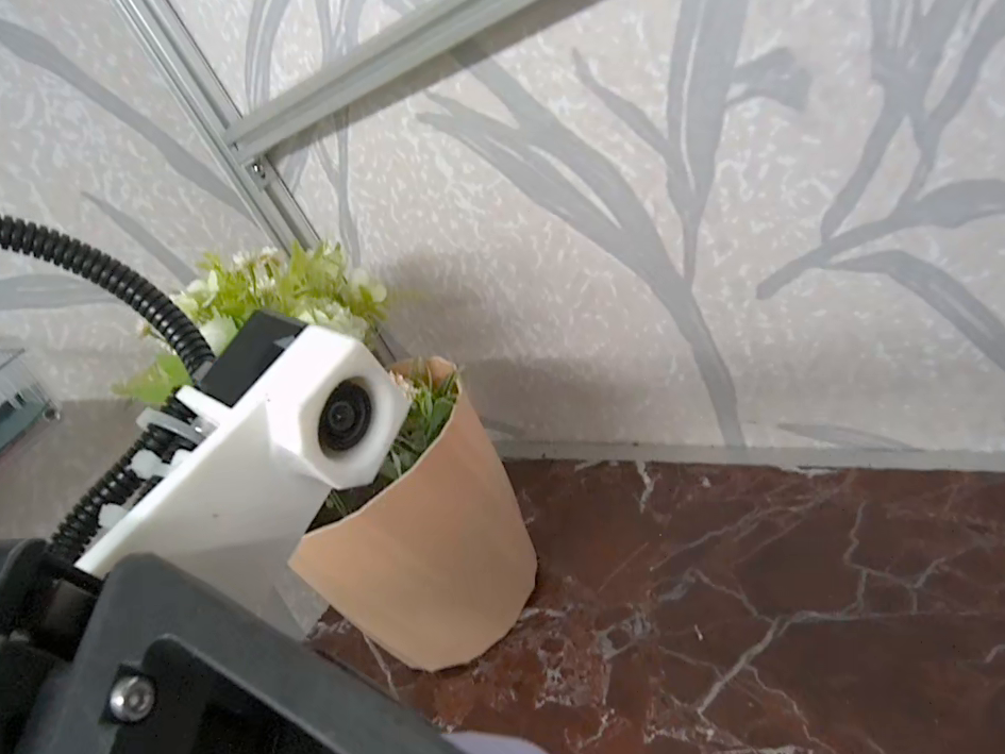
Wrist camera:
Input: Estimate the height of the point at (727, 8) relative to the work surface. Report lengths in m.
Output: 0.310 meters
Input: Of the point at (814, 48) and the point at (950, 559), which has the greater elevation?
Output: the point at (814, 48)
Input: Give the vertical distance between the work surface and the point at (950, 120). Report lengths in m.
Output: 0.212 meters
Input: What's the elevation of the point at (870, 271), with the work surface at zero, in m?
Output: 0.128 meters
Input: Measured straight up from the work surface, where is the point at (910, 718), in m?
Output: 0.000 meters
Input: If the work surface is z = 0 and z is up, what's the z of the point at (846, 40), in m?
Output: 0.270 meters
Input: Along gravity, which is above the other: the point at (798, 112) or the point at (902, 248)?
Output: the point at (798, 112)
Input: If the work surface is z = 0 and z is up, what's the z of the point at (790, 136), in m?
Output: 0.228 meters
